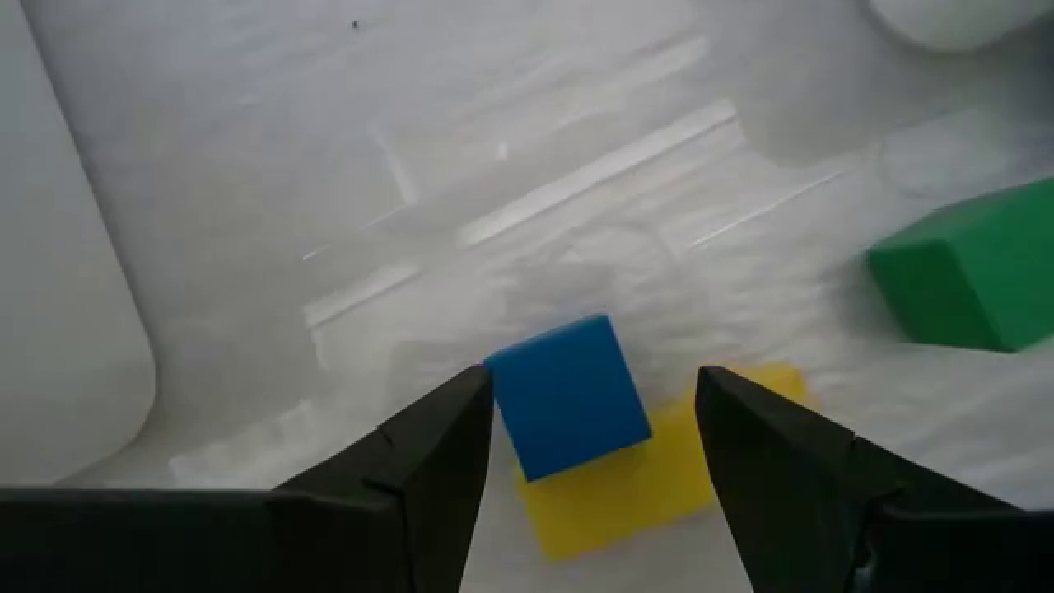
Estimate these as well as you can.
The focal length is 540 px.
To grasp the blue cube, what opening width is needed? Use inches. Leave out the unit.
1.2
